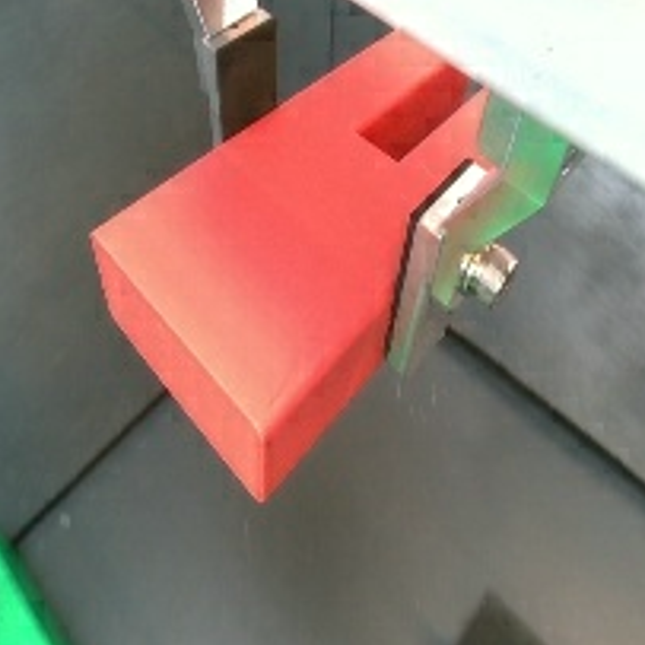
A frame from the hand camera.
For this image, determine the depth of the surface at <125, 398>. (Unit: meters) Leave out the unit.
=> 0.304
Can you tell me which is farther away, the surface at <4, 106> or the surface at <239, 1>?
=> surface at <4, 106>
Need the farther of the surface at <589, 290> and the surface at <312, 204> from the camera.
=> surface at <589, 290>
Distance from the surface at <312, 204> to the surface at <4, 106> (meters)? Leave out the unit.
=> 0.221
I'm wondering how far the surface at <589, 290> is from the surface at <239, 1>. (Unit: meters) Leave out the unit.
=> 0.264
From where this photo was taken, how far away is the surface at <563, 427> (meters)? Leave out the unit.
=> 0.333
